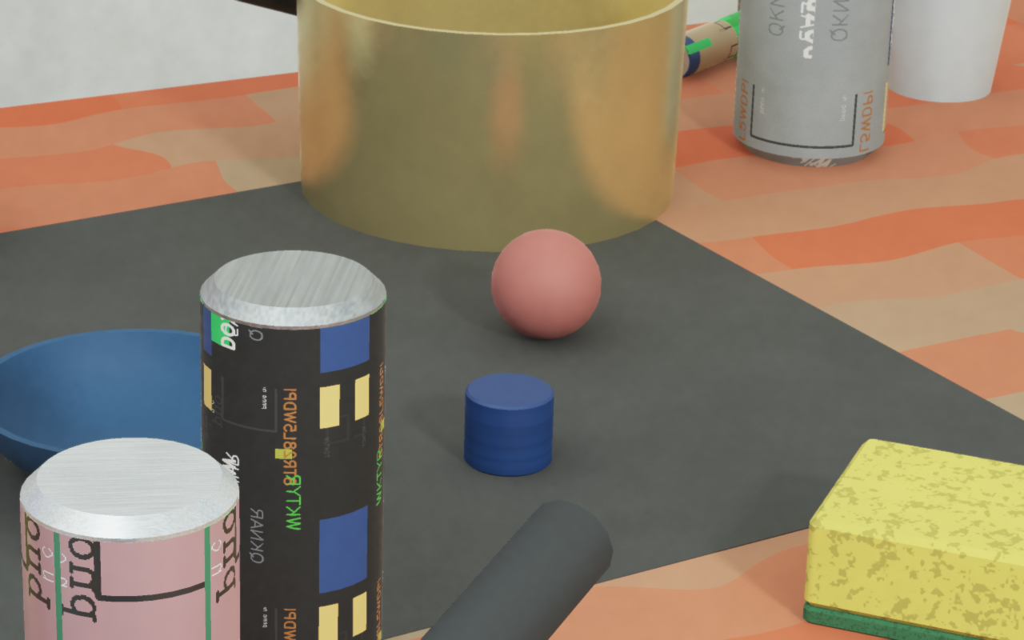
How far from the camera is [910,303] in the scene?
121.9 cm

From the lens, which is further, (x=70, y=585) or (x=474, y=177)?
(x=474, y=177)

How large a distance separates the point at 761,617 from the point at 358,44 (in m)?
0.379

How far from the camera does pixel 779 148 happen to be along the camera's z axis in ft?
4.488

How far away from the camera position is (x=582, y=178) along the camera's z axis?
4.124 feet

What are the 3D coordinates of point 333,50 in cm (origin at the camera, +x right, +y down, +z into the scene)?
(-7.5, -11.3, 125.8)

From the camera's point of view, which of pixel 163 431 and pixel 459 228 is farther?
pixel 459 228

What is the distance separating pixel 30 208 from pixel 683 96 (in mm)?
343

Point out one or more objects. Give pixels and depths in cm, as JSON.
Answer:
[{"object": "ball", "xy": [546, 284], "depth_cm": 114.6}]

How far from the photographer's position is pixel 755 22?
135.8 cm

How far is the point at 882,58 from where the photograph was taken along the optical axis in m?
1.363

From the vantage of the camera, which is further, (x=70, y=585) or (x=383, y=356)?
(x=383, y=356)

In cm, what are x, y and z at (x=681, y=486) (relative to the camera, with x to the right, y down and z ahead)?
(5.9, 5.8, 105.0)

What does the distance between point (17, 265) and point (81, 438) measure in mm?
184

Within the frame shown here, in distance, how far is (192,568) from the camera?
0.720 meters

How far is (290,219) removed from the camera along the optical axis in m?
1.289

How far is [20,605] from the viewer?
0.955 metres

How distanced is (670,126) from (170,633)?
2.010 ft
